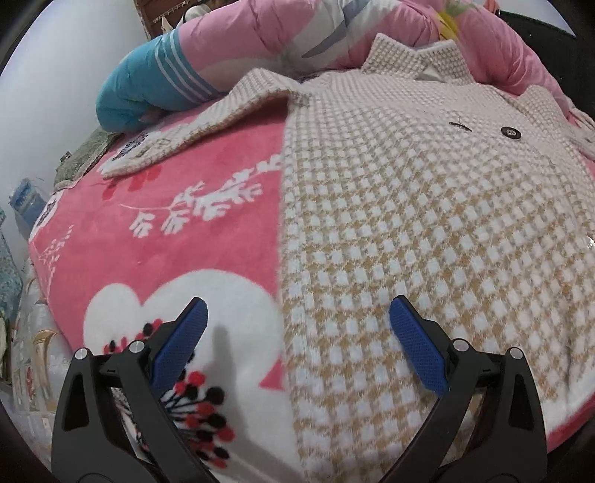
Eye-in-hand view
Measured from the camera, the spot at (321, 411) is 77 mm away.
Straight-line distance, the spot at (321, 411) to the spot at (291, 210): 121 mm.
The spot at (291, 210) has a depth from the camera of 153 mm.
The straight-line distance between the spot at (318, 142) and the spot at (322, 101) is 113 mm.
The nearer to the camera, of the spot at (318, 142) and the spot at (154, 144), is the spot at (318, 142).
